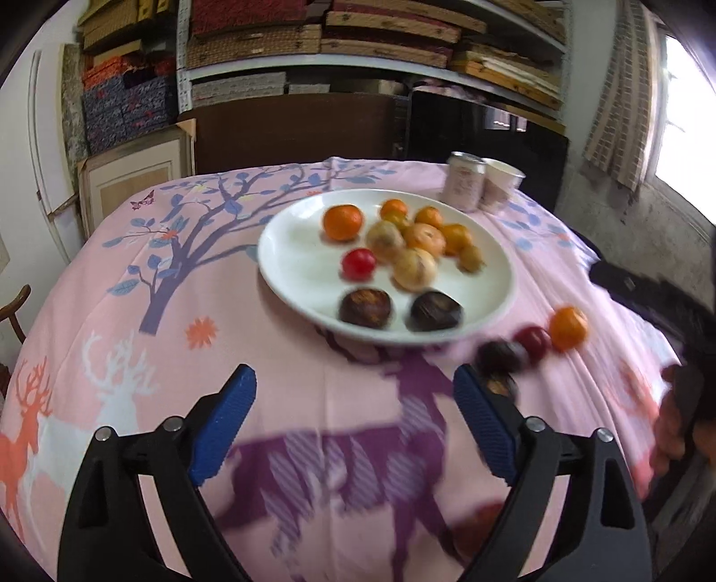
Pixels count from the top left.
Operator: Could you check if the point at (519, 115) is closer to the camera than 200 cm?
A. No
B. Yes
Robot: B
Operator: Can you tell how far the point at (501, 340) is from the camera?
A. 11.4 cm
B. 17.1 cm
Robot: B
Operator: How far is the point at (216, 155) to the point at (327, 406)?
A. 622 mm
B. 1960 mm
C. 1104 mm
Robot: C
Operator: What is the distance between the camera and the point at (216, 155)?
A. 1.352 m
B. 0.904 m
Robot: B
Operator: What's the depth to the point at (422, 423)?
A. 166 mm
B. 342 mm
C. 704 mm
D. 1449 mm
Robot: A
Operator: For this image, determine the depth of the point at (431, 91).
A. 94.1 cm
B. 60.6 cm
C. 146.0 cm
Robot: A
